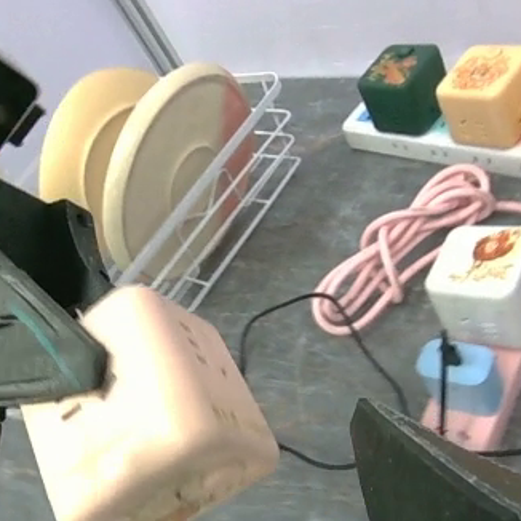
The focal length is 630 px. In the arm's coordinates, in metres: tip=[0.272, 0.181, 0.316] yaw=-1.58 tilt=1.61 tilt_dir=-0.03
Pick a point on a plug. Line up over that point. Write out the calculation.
Plug: pixel (147, 414)
Where the gripper would land: (211, 451)
Offset right in the image: about -0.014 m
Offset up in the image: about 0.010 m
Image right, in the arm's axes = (cos(yaw), sin(yaw)) = (cos(-1.58), sin(-1.58)) = (-0.009, -1.000)
Image up, in the arm's axes = (-sin(yaw), cos(yaw)) = (1.000, -0.009)
Move = offset right * image right + offset up * image up = -0.014 * (-0.009, -1.000) + 0.010 * (1.000, -0.009) = (0.010, 0.014) m
Goal = tip + move = (0.272, 0.181) + (0.010, 0.014) = (0.282, 0.195) m
Distance to move = sqrt(0.010^2 + 0.014^2) = 0.017 m
Lined up before moving (within 0.02 m)? 0.017 < 0.02, so yes
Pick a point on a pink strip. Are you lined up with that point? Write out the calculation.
Pink strip: pixel (507, 358)
Where the gripper would land: (211, 451)
Offset right in the image: about 0.098 m
Offset up in the image: about 0.172 m
Image right, in the arm's axes = (cos(yaw), sin(yaw)) = (cos(-1.58), sin(-1.58)) = (-0.009, -1.000)
Image up, in the arm's axes = (-sin(yaw), cos(yaw)) = (1.000, -0.009)
Move = offset right * image right + offset up * image up = 0.098 * (-0.009, -1.000) + 0.172 * (1.000, -0.009) = (0.171, -0.100) m
Goal = tip + move = (0.272, 0.181) + (0.171, -0.100) = (0.443, 0.081) m
Distance to move = sqrt(0.171^2 + (-0.100)^2) = 0.198 m
Lined up (within 0.02 m)? 0.198 >= 0.02, so no
